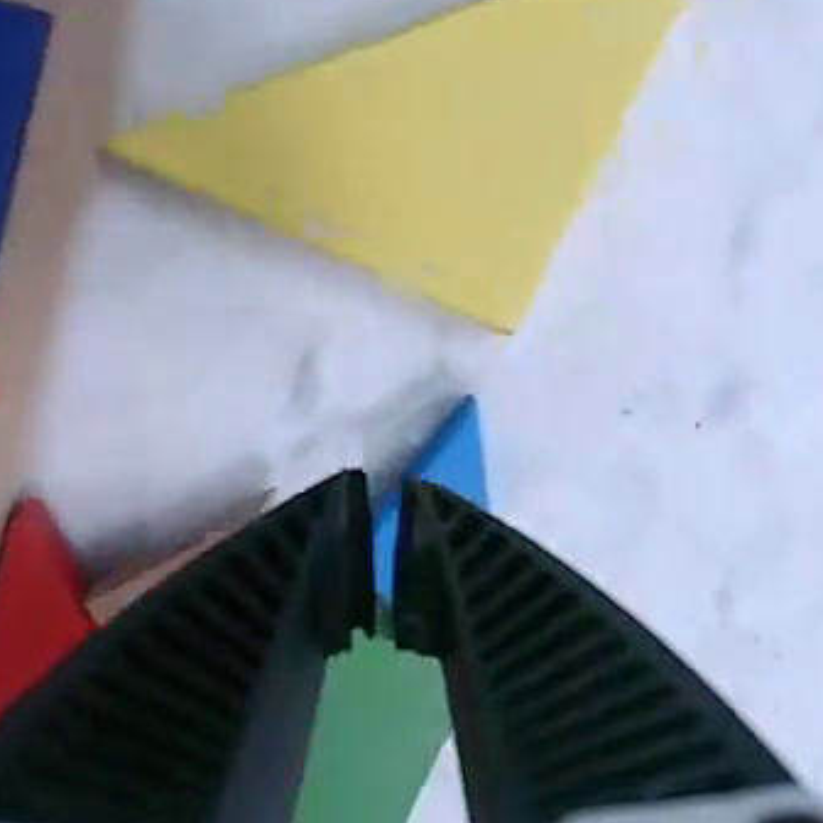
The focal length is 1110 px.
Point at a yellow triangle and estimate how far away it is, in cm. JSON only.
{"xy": [422, 148], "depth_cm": 16.9}
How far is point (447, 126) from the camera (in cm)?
16.8
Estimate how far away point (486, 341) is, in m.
0.180
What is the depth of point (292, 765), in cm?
11.0
